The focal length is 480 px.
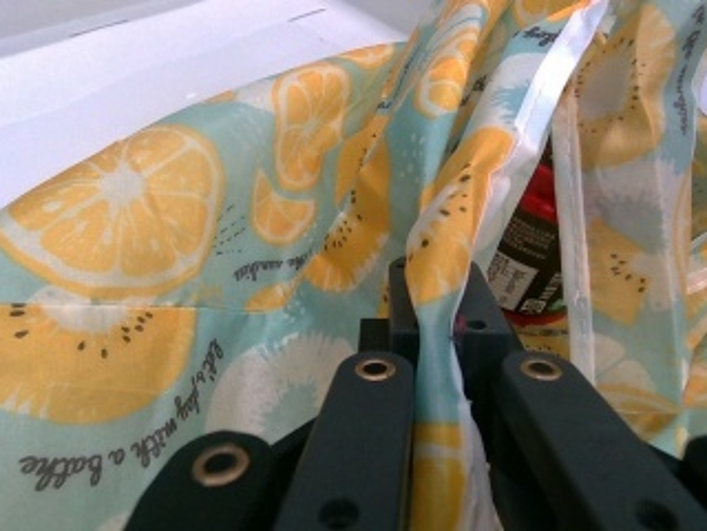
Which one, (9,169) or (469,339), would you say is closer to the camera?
(469,339)

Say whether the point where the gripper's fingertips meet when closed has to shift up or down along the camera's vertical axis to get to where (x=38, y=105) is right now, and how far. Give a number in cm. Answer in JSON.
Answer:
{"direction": "up", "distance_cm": 8.7}

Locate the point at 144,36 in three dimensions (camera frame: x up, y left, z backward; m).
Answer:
(0.138, 0.125, -0.295)

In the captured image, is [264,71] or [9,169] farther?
[264,71]

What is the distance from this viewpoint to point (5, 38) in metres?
0.27

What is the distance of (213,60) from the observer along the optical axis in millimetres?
288

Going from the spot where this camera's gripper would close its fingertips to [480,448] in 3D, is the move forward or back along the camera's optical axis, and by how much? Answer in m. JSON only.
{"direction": "back", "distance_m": 0.039}

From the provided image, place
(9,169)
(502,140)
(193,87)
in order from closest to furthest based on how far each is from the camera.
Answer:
(502,140) < (9,169) < (193,87)

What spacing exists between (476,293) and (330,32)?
0.29 m

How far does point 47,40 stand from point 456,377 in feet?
1.03

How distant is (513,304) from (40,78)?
263 mm

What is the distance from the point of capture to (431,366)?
77 mm

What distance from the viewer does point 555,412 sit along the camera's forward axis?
0.197 ft

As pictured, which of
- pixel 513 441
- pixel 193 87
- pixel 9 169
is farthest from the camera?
pixel 193 87

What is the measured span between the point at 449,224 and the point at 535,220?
90mm

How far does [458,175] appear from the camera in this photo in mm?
92

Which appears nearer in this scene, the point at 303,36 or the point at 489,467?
the point at 489,467

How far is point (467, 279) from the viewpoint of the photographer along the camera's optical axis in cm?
9.1

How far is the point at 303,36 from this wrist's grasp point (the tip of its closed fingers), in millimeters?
264

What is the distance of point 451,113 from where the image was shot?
11.2 centimetres

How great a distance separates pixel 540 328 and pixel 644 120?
0.299 ft

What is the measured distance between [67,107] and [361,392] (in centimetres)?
25.0

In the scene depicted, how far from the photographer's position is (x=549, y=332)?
7.46 inches

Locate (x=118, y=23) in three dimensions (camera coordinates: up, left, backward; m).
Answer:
(0.148, 0.143, -0.301)

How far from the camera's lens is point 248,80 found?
0.28m

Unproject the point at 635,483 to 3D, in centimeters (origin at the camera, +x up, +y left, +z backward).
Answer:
(-2.3, -2.9, -4.8)

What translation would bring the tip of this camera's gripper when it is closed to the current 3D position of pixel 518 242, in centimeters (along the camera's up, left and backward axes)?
(1.6, -4.3, -5.8)
